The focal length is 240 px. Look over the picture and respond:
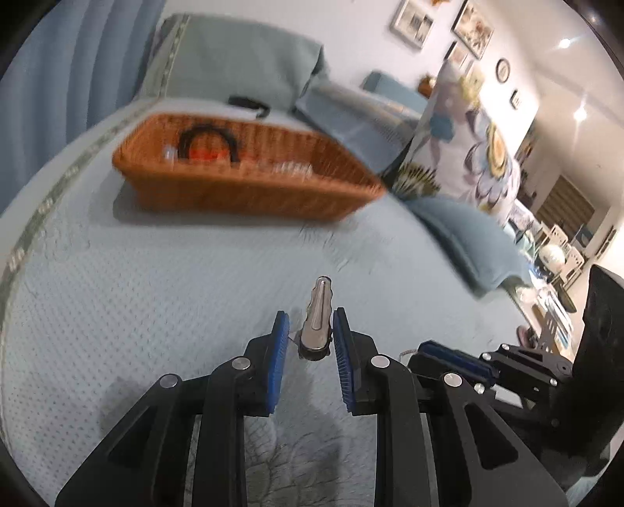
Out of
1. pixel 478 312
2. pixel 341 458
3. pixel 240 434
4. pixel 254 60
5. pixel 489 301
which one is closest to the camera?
pixel 240 434

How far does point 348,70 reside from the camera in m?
1.09

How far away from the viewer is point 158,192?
6.67 inches

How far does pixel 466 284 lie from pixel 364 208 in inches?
8.85

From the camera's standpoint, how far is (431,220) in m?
0.46

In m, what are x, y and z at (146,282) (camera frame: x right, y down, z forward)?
(-0.121, 0.018, 0.145)

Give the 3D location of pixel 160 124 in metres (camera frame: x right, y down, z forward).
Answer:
(-0.203, -0.179, 0.239)

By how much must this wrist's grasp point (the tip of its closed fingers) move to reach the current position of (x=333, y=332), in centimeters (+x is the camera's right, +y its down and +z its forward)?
(1.1, 0.1, -1.8)

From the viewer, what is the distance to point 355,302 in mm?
207

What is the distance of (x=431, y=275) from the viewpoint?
30.4 centimetres

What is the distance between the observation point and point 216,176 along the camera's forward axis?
0.17 meters

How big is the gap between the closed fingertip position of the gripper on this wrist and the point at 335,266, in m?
0.11

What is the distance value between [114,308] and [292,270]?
0.488 feet

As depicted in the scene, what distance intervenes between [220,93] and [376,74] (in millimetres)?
928

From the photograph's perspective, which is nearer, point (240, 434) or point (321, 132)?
point (240, 434)

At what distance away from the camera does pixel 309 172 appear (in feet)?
1.00

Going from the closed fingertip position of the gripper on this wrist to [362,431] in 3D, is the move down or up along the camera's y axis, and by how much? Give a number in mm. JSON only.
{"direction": "down", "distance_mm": 80}

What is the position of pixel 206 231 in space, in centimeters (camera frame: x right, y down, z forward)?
(-9.6, -2.4, 20.3)

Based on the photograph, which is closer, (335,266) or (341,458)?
(341,458)

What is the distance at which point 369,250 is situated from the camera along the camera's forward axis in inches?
10.98

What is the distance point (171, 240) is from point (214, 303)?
7.4 cm

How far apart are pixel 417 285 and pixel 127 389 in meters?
0.29

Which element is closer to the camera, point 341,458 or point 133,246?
point 341,458

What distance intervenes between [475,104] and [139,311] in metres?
0.67

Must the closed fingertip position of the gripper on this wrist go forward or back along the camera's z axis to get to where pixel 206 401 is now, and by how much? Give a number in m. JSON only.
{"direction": "back", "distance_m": 0.073}

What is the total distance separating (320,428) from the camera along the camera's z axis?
12.0cm

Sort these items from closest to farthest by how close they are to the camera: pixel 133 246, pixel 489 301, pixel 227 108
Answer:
pixel 133 246 → pixel 489 301 → pixel 227 108
